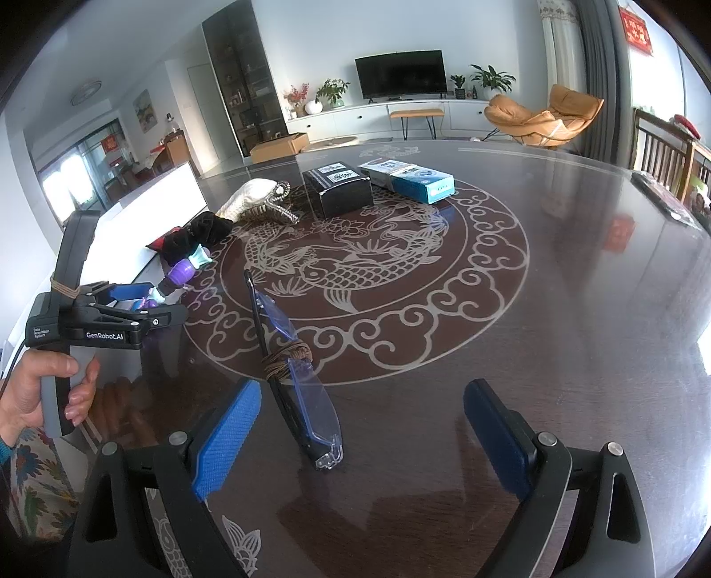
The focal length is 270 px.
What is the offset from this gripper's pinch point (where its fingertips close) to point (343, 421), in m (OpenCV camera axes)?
(-0.010, 0.026, 0.010)

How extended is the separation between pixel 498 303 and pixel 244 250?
0.865ft

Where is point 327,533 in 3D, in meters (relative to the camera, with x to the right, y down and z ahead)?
(-0.016, 0.109, 0.097)

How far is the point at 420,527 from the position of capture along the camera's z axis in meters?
0.09

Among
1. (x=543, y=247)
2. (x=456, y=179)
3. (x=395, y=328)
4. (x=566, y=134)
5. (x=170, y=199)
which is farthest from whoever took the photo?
(x=566, y=134)

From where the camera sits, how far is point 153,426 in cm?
14.9

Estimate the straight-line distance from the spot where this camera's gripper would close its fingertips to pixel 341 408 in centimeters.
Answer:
2.8

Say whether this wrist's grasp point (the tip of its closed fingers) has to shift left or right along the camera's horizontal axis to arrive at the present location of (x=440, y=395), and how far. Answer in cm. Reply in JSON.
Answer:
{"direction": "right", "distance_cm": 4.2}

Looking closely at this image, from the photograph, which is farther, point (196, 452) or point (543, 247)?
point (543, 247)

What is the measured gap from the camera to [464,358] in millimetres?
151

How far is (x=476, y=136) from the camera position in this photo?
7.095 feet

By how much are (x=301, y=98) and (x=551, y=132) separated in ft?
8.69

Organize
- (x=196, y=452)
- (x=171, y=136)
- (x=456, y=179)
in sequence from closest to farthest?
(x=196, y=452) < (x=456, y=179) < (x=171, y=136)

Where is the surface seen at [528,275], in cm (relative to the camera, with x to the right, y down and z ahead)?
(13.1, -2.3, 18.5)

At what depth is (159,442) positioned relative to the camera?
0.458ft

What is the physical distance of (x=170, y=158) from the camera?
9.901 feet

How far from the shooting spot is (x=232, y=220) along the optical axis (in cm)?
31.1

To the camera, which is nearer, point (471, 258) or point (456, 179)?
point (471, 258)

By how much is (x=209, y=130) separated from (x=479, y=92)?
13.558 ft

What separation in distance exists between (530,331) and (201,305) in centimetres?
27.6

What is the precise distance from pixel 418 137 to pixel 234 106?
241.8 centimetres

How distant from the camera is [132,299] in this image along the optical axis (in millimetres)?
237

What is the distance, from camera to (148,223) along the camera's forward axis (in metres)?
0.34

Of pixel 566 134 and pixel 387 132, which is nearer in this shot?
pixel 566 134

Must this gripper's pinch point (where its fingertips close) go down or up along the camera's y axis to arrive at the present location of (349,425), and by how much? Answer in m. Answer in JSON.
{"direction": "down", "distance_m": 0.028}

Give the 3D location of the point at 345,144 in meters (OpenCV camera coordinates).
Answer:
(-0.145, -1.601, 2.390)

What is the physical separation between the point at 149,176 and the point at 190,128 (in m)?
1.04
